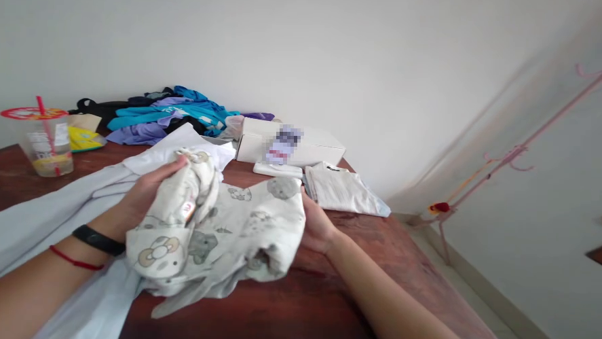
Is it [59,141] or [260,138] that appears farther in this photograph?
[260,138]

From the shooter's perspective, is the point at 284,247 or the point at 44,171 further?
the point at 44,171

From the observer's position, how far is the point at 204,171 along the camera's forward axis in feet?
0.98

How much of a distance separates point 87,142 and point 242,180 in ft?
1.46

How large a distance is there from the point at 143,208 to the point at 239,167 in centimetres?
37.3

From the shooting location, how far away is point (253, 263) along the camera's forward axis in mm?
273

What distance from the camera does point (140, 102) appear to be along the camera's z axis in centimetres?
66.9

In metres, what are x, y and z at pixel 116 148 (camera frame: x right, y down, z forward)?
(-0.535, -0.077, 0.540)

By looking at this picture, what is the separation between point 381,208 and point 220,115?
678mm

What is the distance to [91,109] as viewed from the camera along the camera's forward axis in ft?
1.91

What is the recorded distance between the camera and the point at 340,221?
53.5 cm

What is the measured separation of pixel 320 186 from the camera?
58.0cm

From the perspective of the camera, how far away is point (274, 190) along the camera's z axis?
0.39 meters

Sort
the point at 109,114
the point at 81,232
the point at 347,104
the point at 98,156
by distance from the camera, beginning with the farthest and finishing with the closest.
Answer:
the point at 347,104 > the point at 109,114 > the point at 98,156 > the point at 81,232

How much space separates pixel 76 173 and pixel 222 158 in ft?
1.09

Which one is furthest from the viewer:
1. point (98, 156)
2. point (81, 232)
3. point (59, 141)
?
point (98, 156)

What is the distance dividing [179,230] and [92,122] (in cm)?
59.1

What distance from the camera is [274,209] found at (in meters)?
0.35

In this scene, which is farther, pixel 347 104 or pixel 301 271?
pixel 347 104

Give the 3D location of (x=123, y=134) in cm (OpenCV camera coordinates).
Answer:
(-55.3, -14.0, 57.3)

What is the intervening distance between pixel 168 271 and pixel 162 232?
0.05 m

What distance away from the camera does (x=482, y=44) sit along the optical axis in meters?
1.03

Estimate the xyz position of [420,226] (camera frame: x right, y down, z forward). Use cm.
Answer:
(80.2, 49.9, 163.9)
